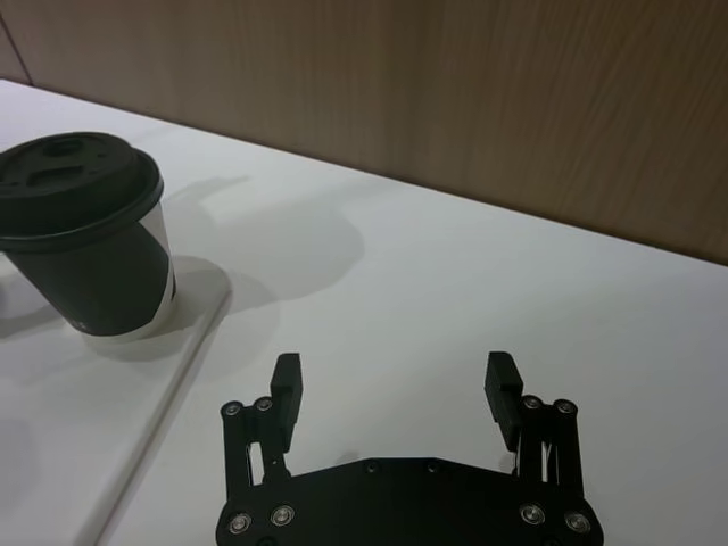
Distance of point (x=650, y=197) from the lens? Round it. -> About 32 centimeters
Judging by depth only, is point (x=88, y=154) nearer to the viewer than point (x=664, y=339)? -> Yes
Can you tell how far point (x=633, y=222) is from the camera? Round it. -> About 33 centimeters
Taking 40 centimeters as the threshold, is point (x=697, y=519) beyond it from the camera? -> No
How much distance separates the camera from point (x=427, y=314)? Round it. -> About 29 centimeters
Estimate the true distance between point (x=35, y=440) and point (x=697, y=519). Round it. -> About 33 centimeters
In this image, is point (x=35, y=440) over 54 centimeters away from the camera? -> No
